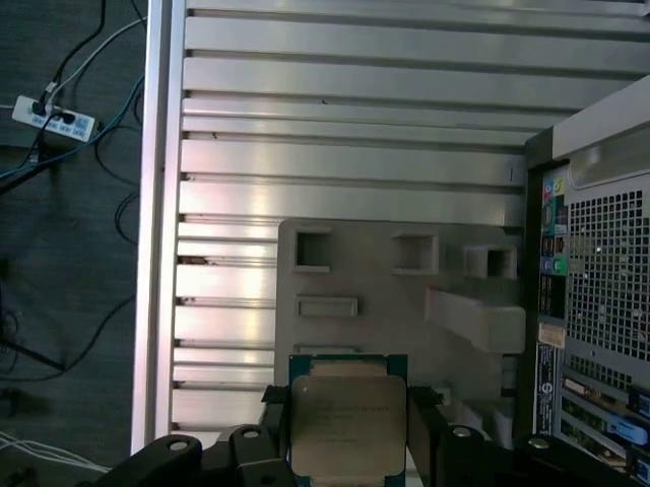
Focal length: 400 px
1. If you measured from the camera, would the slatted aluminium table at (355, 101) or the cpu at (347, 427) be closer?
The cpu
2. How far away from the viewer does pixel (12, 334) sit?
118.6cm
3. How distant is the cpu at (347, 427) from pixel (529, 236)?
30.4cm
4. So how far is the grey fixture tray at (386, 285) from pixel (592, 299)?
16.6cm
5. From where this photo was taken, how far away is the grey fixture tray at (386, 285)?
38.0cm
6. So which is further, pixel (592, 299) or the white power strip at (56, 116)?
The white power strip at (56, 116)
